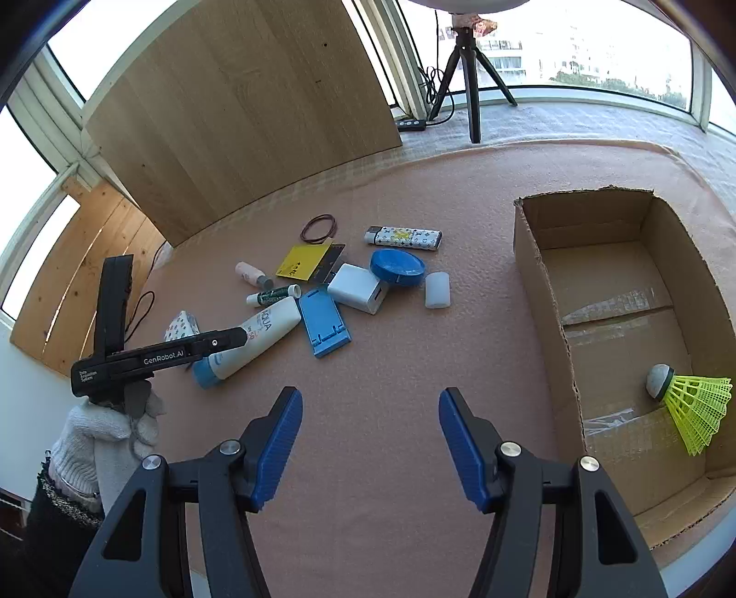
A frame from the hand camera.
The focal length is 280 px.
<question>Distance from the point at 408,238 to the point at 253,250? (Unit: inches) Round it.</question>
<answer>9 in</answer>
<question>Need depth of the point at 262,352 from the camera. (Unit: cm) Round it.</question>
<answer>27 cm</answer>
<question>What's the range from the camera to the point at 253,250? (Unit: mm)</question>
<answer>386 mm</answer>
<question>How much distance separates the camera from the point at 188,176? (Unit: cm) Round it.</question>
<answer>41 cm</answer>
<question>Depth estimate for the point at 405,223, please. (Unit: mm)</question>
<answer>301 mm</answer>
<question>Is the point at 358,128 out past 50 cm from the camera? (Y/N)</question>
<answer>N</answer>
